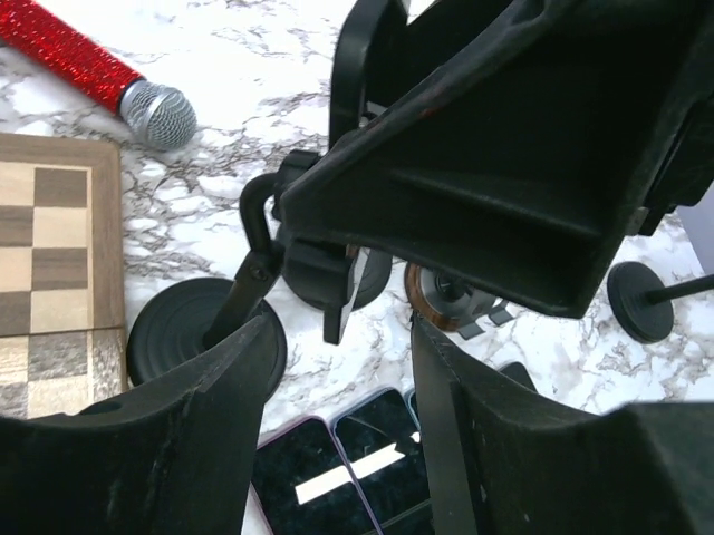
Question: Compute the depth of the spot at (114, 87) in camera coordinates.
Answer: 0.331m

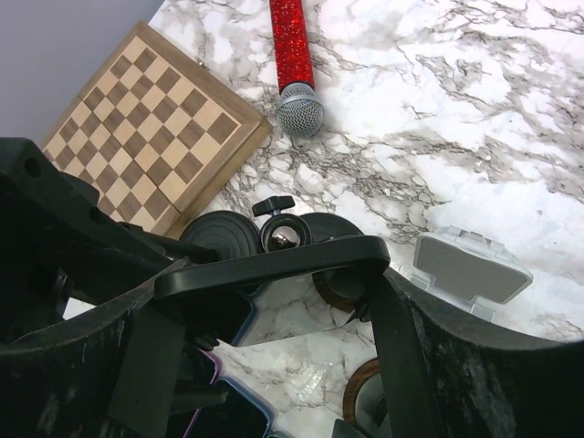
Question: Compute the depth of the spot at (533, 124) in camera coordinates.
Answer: 0.322m

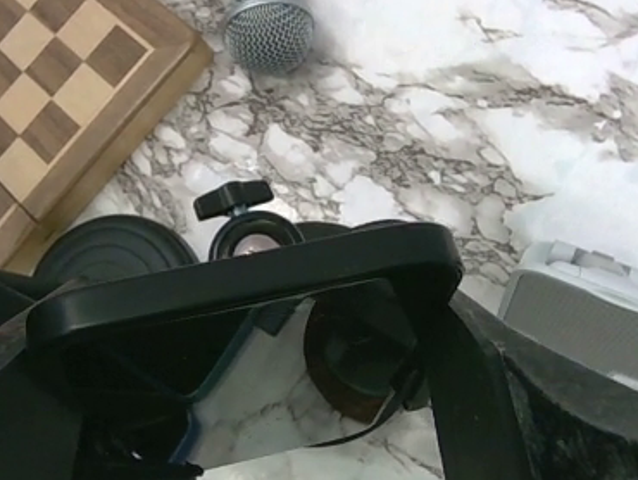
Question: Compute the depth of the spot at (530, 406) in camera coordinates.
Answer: 0.084m

